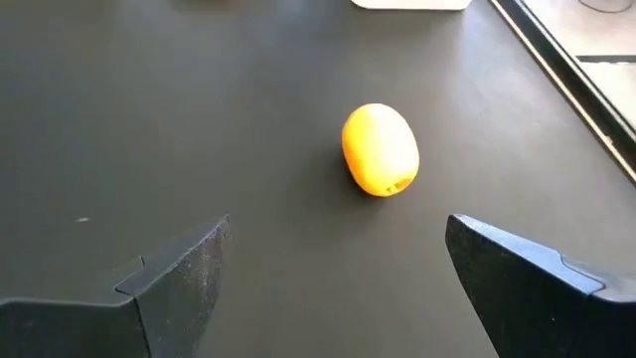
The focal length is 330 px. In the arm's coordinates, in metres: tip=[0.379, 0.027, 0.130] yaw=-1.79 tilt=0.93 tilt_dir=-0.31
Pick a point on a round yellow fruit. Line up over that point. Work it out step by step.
Round yellow fruit: at (379, 138)
Going straight down, the gripper lands at: (309, 311)
Gap right in the image ≈ 0.046 m
Gap up in the image ≈ 0.116 m
Image right, in the arm's axes = (cos(yaw), sin(yaw)) = (cos(-1.79), sin(-1.79)) = (-0.217, -0.976)
Image up, in the arm's axes = (-sin(yaw), cos(yaw)) = (0.976, -0.217)
Move = gap right · image right + gap up · image up = 0.046 · (-0.217, -0.976) + 0.116 · (0.976, -0.217) = (0.103, -0.070) m
Target = tip + move = (0.379, 0.027) + (0.103, -0.070) = (0.482, -0.043) m
Length of the move = √(0.103² + (-0.070)²) = 0.125 m
Lined up already (within 0.02 m)? 0.125 ≥ 0.02, so no
